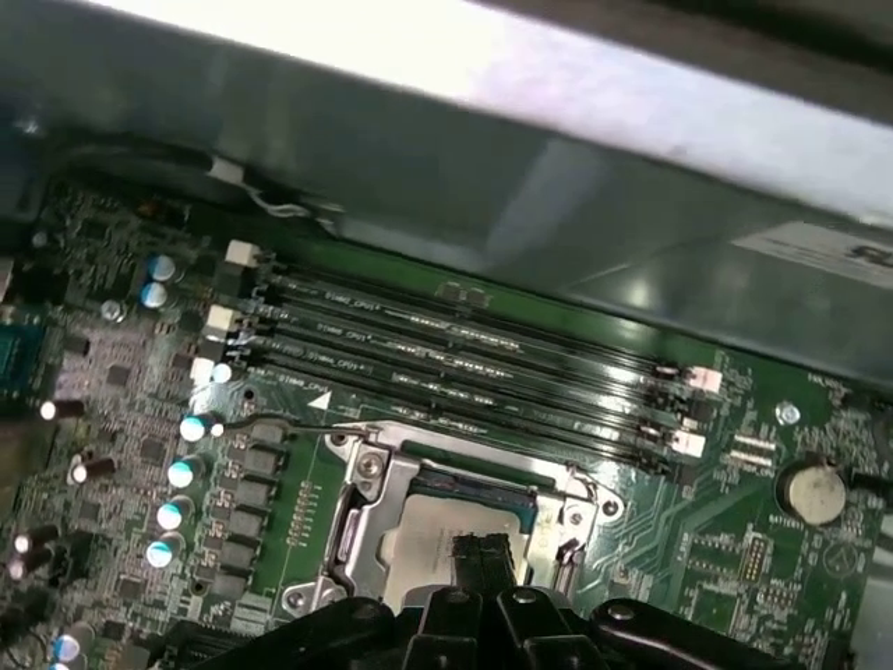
Query: How broad is the coin battery, in centimetres? Use a full sentence.
Result: For the coin battery, the width is 2.2 centimetres.
Query: what depth is the coin battery at
Measure in centimetres. Use a full sentence.
Result: The distance between the lens and the coin battery is 18.4 centimetres.
Query: i need the depth for the cpu
Measure in centimetres. Use a full sentence.
Result: The distance from the camera to the cpu is 17.6 centimetres.
